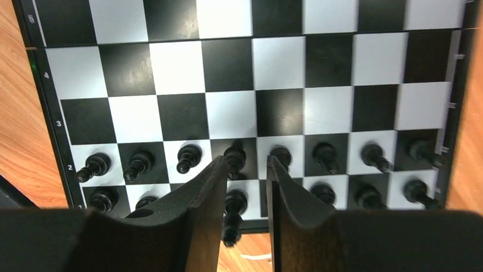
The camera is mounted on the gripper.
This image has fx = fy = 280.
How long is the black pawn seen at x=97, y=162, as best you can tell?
0.024 metres
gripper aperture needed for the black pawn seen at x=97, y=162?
0.014 metres
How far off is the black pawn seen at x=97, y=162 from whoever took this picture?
0.183 metres
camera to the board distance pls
0.171 metres
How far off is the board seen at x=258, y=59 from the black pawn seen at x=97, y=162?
0.126 metres
